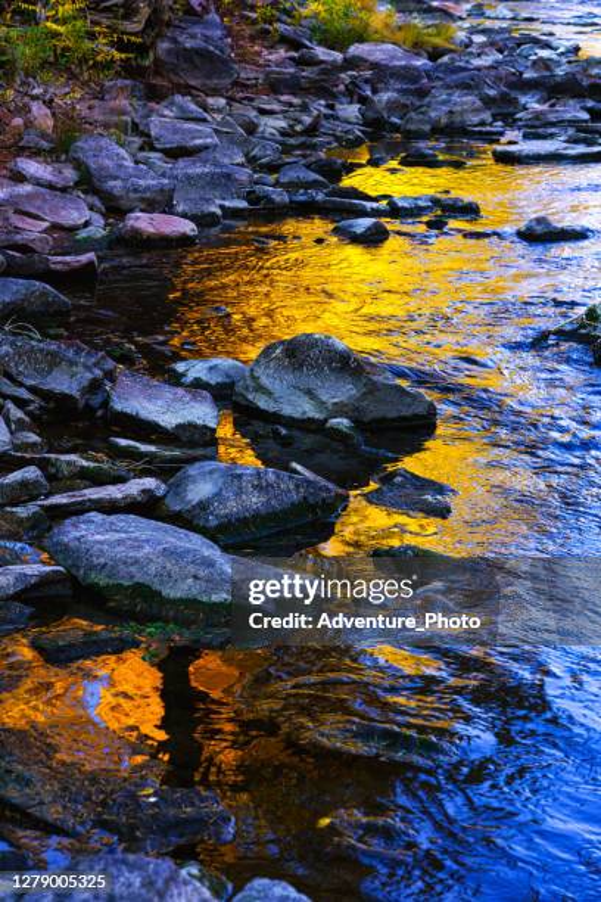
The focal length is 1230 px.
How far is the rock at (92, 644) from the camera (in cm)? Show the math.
Edge pixels: (36, 651), (135, 635)
True size ≈ 34.5 cm
Apparent size = √((135 - 36)² + (651 - 635)²) = 100 px
Depth = focal length · true size / apparent size = 1230 · 34.5 / 100 = 424.4 cm
